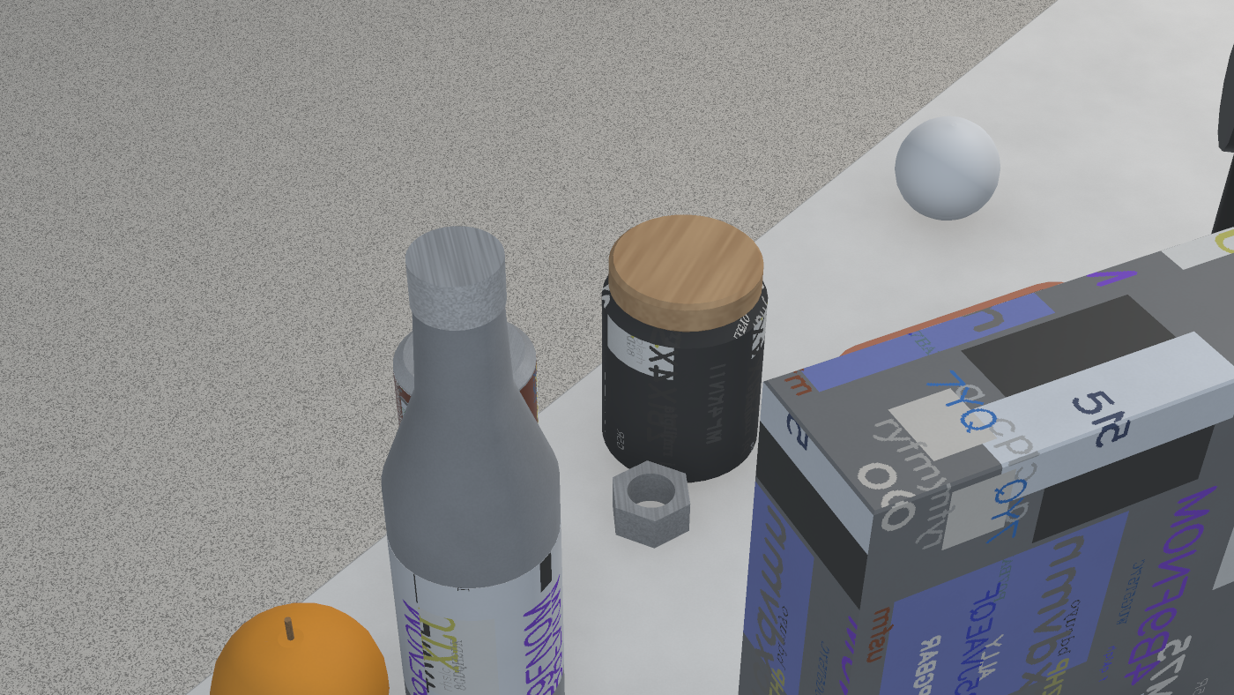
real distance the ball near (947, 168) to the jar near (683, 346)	0.242 metres
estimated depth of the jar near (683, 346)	0.715 metres
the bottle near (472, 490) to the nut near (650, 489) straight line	0.217 metres
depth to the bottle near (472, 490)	0.553 metres
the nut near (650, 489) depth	0.761 metres
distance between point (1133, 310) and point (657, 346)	0.242 metres
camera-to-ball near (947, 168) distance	0.888 metres
